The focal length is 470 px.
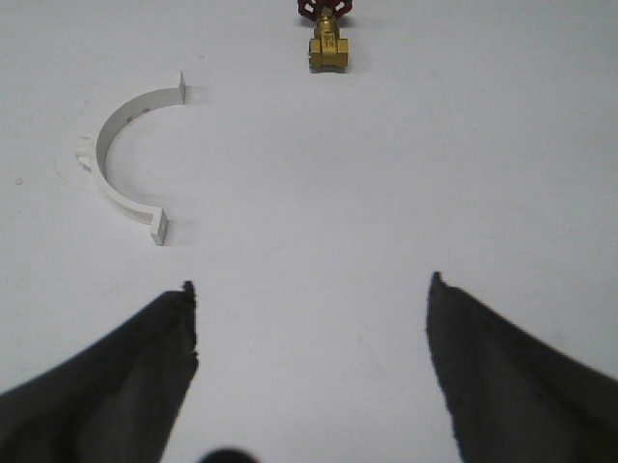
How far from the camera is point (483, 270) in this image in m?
0.35

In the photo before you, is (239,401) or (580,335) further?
(580,335)

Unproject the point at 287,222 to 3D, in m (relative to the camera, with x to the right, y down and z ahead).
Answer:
(-0.017, 0.009, 0.363)

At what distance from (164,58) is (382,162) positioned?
0.724 feet

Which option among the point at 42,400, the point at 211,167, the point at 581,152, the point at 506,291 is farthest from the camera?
the point at 581,152

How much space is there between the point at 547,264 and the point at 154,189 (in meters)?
0.30

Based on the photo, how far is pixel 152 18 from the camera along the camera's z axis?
0.46 meters

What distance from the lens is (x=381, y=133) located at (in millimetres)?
409

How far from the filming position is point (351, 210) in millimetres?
372

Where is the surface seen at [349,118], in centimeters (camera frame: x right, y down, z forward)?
(3.4, -8.1, 41.5)

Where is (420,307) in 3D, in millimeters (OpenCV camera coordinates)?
(79, 69, 337)

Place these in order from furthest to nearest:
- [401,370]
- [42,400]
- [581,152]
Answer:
1. [581,152]
2. [401,370]
3. [42,400]

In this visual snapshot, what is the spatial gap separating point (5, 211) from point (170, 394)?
32.4 cm

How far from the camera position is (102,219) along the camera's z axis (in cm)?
35.5

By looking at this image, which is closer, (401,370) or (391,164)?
(401,370)

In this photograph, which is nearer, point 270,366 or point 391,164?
point 270,366

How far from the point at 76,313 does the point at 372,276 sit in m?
0.20

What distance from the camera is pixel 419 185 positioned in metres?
0.39

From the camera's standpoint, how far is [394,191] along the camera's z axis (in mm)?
382

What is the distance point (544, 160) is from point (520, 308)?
5.40 inches

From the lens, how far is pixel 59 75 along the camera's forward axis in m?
0.42

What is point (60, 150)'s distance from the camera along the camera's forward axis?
0.38 metres

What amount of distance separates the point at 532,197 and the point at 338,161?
159mm
